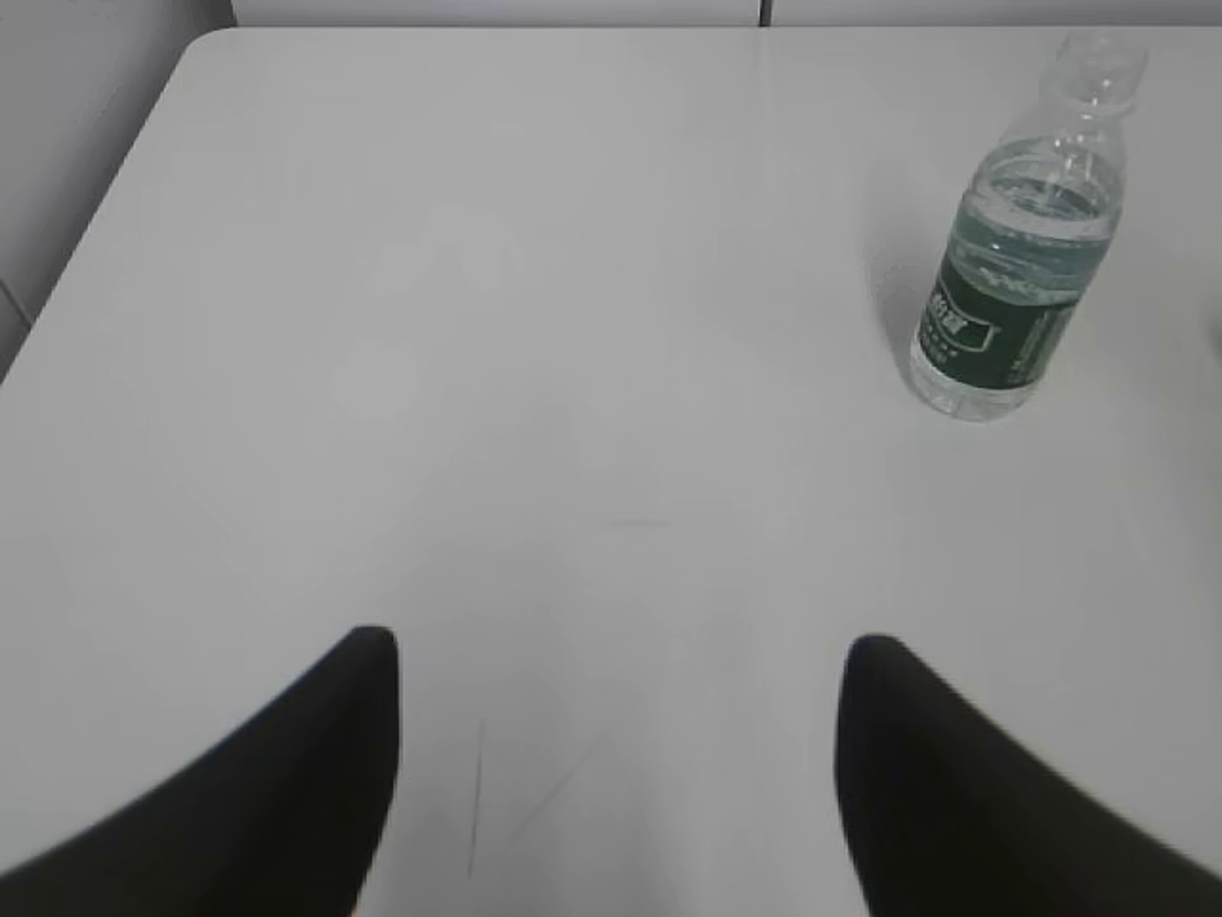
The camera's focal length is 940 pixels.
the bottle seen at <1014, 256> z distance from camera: 37.5 centimeters
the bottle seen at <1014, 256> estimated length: 16.6 centimeters
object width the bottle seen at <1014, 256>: 6.0 centimeters
